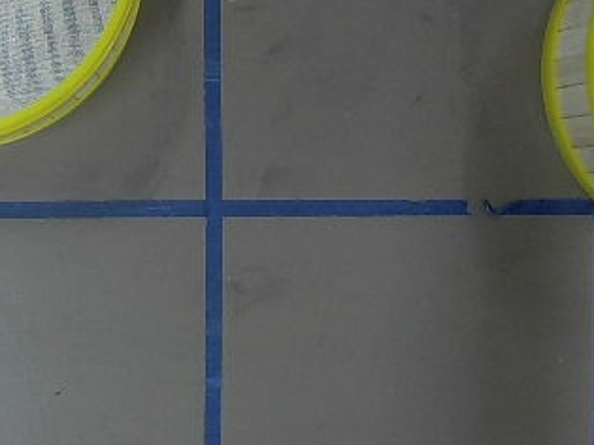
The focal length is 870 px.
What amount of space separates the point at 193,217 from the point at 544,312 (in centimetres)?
22.0

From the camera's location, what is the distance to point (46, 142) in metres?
0.499

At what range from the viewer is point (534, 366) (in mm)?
549

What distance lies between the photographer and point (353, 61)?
1.716 ft

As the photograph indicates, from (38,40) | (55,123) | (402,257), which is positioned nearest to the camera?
(38,40)

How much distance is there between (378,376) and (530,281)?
0.109 m

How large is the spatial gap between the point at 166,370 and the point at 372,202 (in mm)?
158

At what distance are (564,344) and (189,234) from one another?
0.238 meters

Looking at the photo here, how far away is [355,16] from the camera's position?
52.2 centimetres

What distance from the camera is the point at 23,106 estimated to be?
46.8cm

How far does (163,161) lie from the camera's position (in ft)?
1.672

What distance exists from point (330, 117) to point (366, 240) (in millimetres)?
77

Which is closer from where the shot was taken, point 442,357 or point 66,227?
point 66,227

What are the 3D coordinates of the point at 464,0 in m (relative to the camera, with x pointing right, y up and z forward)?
(0.101, 0.134, 0.531)

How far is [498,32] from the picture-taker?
535 mm

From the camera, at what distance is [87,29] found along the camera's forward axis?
470 millimetres

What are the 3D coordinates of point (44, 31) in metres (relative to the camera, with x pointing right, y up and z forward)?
(-0.140, 0.106, 0.469)

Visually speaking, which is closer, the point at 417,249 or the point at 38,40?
the point at 38,40

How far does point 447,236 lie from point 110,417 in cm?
22.9

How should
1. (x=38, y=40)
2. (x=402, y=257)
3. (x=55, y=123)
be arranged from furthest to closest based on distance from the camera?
(x=402, y=257)
(x=55, y=123)
(x=38, y=40)

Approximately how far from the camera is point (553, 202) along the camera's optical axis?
0.545 metres

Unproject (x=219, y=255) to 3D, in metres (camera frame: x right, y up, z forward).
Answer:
(-0.046, -0.020, 0.517)
